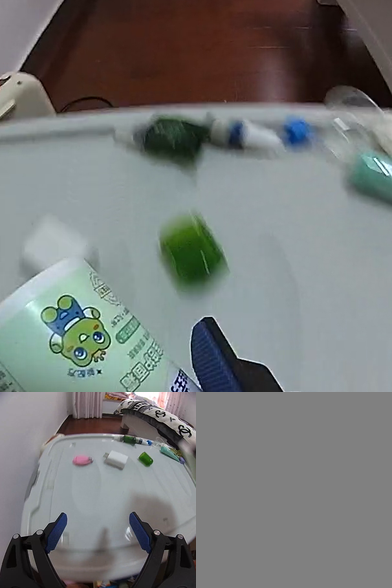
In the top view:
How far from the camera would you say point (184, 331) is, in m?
Approximately 0.253 metres
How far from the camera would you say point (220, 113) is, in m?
Approximately 0.373 metres
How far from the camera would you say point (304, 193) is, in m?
Approximately 0.316 metres
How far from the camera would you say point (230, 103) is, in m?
Approximately 1.010 metres
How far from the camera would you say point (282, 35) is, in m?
Approximately 1.209 metres
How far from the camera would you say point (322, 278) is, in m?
Approximately 0.270 metres
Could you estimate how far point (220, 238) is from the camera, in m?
Approximately 0.296 metres
